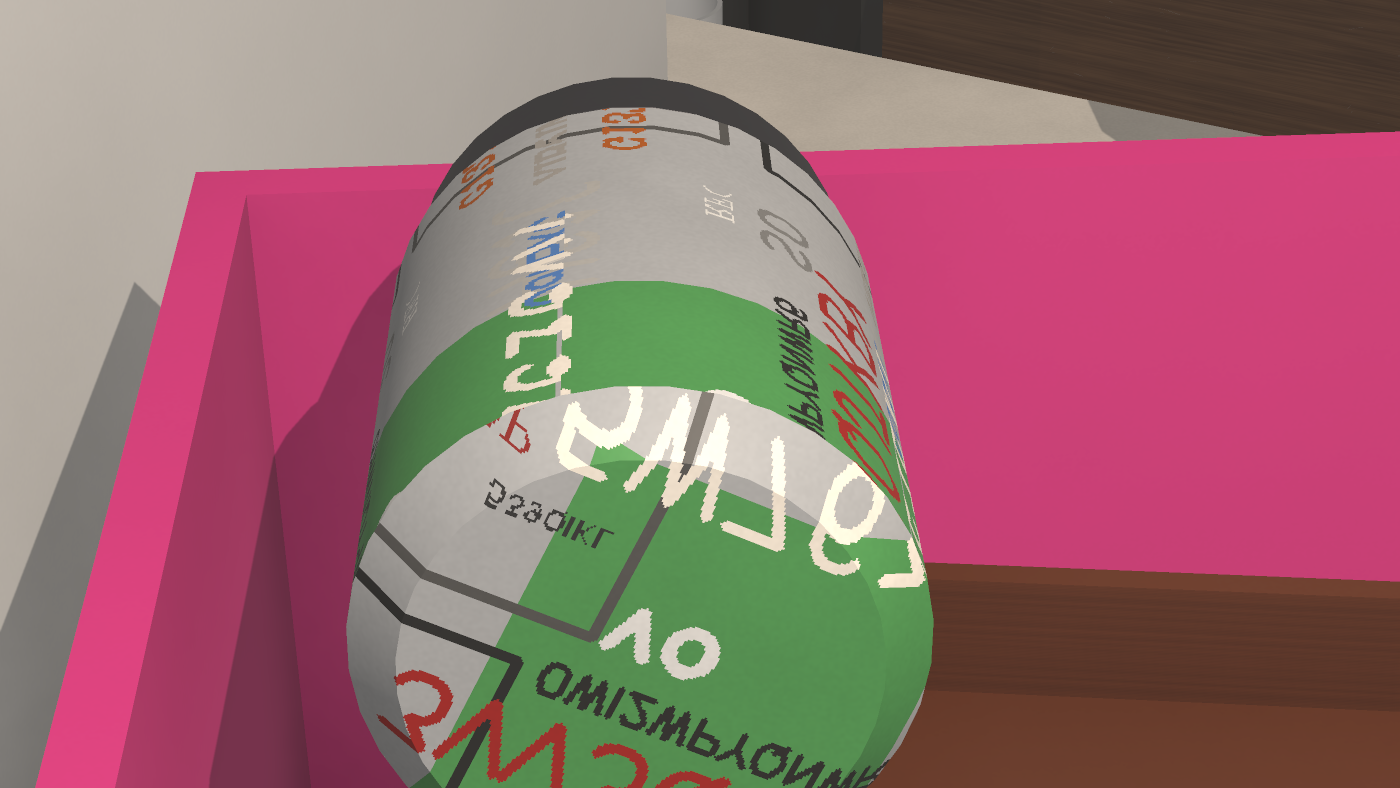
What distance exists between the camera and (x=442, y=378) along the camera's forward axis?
334 millimetres

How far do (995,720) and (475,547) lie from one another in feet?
0.388

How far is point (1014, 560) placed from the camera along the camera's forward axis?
47.5 centimetres

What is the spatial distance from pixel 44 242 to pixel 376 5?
0.392ft

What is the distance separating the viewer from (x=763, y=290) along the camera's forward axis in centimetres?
34.3

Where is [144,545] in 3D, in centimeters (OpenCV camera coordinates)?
(-6.9, 1.9, 35.1)

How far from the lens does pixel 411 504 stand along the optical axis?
1.042 feet

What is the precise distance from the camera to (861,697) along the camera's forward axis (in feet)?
1.070

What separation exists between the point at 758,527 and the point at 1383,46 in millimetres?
2485

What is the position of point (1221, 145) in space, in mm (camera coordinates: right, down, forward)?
(82, -39, 445)

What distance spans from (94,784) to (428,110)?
0.949 feet

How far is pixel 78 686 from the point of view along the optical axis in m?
0.325

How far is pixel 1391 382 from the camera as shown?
0.461 m

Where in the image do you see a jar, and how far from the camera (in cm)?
(636, 468), 31.1 cm

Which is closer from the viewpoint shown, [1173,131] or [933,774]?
[933,774]

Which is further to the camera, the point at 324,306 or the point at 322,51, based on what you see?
the point at 322,51

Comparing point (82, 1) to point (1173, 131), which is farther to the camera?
point (1173, 131)

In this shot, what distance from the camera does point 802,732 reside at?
0.328m
